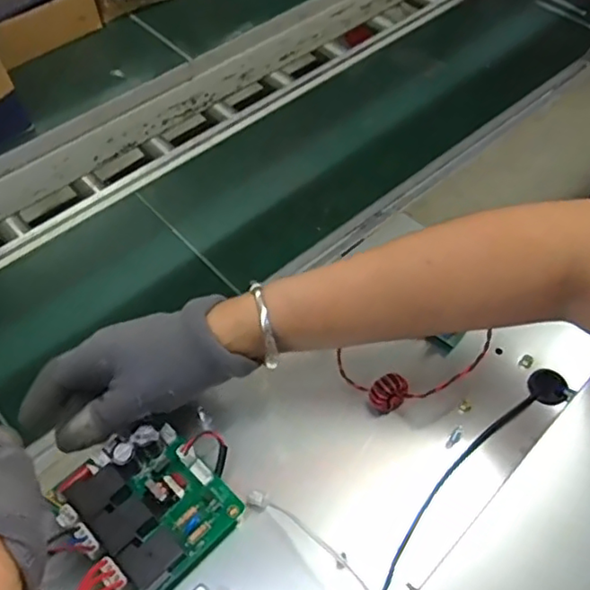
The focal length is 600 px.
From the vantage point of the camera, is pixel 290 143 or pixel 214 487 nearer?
pixel 214 487

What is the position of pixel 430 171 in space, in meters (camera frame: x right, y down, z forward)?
(0.248, -0.225, 1.108)

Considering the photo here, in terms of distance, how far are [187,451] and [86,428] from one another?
0.07m

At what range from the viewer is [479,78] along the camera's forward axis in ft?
4.24

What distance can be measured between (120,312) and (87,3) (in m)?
0.40

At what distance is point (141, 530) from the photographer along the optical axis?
0.37 metres

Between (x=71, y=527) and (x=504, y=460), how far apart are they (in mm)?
349

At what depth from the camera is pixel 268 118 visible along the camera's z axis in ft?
3.91

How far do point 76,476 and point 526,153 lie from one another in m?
0.96

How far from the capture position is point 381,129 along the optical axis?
131.3cm

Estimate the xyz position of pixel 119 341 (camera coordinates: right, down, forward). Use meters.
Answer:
(-0.108, 0.029, 0.373)

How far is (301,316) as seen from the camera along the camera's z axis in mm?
373

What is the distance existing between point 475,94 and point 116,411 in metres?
1.16

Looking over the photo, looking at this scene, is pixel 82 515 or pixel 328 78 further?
pixel 328 78

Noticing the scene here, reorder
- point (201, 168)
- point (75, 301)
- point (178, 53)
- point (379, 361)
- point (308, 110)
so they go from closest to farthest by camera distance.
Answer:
1. point (379, 361)
2. point (178, 53)
3. point (75, 301)
4. point (201, 168)
5. point (308, 110)

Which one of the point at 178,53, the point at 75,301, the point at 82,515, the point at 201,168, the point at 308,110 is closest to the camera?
the point at 82,515

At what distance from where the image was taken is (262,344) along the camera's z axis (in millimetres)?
375

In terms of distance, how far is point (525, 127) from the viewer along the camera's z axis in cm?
116.2

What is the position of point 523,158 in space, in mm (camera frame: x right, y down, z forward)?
(404, -242, 1072)

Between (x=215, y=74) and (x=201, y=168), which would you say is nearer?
(x=215, y=74)

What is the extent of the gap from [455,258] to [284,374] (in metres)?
0.19

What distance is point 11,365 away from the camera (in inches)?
33.38

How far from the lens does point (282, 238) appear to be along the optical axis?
0.99 meters
